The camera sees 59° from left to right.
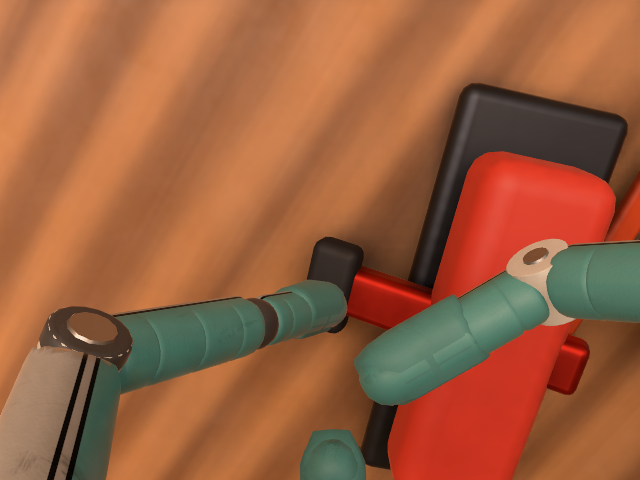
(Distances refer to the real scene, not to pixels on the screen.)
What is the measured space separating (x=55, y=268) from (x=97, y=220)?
3.5 cm

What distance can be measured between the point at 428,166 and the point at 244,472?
0.663 ft

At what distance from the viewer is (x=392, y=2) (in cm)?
25.1

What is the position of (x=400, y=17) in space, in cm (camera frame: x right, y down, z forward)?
(3.6, -10.0, 25.3)

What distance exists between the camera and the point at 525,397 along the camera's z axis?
0.776 ft

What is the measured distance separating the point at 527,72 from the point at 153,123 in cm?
17.5

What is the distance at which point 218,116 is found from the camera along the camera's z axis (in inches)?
10.44

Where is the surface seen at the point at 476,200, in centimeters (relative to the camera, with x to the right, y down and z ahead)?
(6.1, -1.5, 22.0)

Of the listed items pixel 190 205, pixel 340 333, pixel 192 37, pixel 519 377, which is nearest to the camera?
pixel 519 377

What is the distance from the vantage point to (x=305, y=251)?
28.6cm

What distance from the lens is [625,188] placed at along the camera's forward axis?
27.7cm

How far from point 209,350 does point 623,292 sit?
7.8 cm

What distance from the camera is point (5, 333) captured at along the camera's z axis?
0.298 metres

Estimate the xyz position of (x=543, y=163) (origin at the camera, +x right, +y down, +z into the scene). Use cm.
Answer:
(8.7, -3.0, 21.9)

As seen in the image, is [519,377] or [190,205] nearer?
[519,377]

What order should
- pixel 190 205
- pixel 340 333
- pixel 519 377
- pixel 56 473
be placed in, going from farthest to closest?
1. pixel 340 333
2. pixel 190 205
3. pixel 519 377
4. pixel 56 473

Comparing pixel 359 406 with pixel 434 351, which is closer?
pixel 434 351

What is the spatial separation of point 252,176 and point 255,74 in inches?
1.87

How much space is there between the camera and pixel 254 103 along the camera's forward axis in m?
0.264

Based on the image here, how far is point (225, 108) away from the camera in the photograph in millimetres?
264

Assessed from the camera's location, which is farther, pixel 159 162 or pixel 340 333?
pixel 340 333

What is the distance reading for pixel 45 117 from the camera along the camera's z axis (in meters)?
0.265

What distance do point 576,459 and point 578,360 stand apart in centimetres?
12.7
